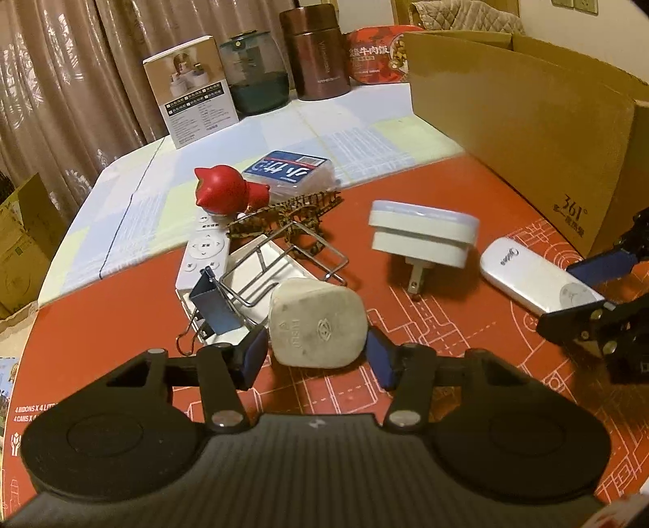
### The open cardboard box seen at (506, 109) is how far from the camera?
About 20.4cm.

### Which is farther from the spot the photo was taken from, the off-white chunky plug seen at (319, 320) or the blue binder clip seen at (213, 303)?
The blue binder clip.

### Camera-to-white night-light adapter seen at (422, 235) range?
Somewhere near 15.5cm.

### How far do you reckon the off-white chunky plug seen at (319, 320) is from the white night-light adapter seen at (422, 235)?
It's about 7.0cm.

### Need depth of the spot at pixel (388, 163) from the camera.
Around 30.5cm.

